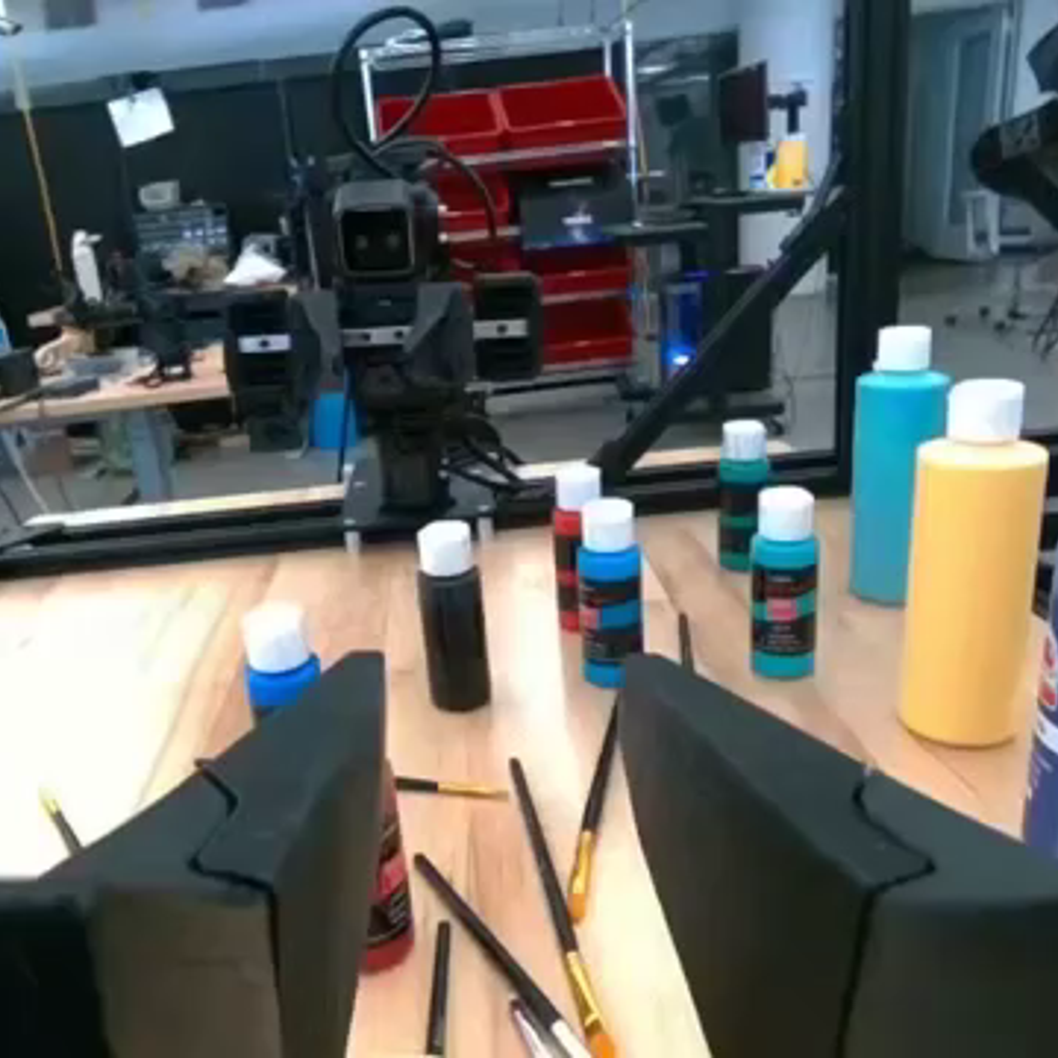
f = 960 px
### The yellow bottle near column 980, row 468 — real length, in inches?
~6.4 inches

### Judging from the image, how far is the teal bottle near column 900, row 392 from the yellow bottle near column 980, row 468, in inches?
~6.3 inches

